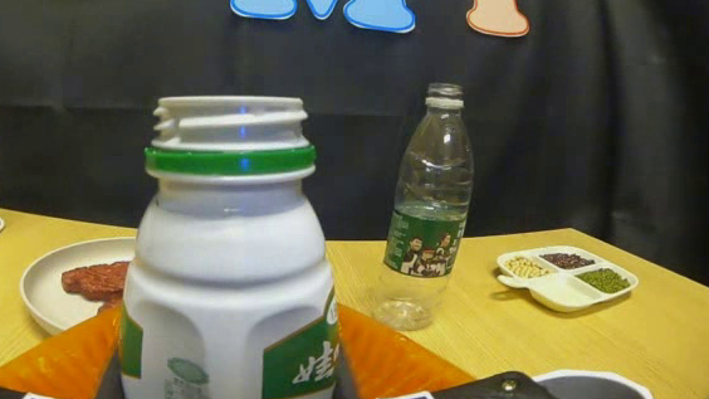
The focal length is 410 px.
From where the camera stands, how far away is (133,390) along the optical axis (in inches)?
3.39

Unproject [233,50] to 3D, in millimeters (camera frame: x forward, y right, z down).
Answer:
(571, -178, -260)

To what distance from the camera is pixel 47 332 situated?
209 millimetres

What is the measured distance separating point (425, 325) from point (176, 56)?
53.3cm

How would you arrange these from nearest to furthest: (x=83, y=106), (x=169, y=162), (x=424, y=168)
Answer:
(x=169, y=162) < (x=424, y=168) < (x=83, y=106)

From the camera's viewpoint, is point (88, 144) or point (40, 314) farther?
point (88, 144)

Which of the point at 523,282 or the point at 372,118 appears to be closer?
the point at 523,282

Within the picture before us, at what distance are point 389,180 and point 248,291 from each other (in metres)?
0.643

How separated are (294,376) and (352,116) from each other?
0.612 metres

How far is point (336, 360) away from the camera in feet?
0.341

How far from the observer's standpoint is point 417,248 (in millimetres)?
305

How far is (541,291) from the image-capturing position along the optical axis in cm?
37.0

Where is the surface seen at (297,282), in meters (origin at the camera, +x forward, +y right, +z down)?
(0.090, -0.012, 0.021)

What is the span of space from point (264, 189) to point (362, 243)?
46.9 centimetres

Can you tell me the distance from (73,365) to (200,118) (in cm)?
8.4

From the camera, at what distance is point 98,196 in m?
0.548

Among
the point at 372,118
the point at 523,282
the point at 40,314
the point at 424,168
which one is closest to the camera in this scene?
the point at 40,314

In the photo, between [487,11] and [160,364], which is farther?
[487,11]

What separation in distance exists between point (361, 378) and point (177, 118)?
8.7cm

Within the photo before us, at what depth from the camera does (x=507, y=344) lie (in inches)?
11.72

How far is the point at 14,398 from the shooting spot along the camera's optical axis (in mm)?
56

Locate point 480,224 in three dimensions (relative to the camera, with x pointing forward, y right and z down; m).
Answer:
(0.820, 0.261, 0.064)

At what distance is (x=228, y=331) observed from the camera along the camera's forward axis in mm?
80
